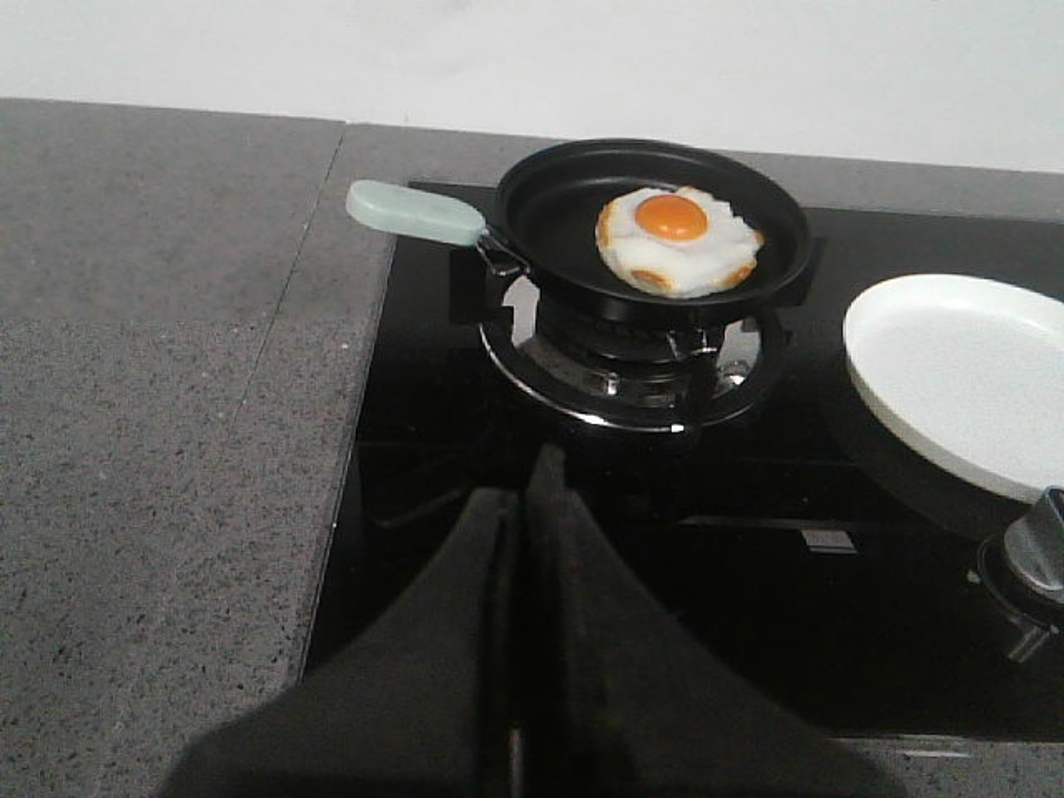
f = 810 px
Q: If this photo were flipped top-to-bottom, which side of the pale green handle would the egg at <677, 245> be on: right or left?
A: right
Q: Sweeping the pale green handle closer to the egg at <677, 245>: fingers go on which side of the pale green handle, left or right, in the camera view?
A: left
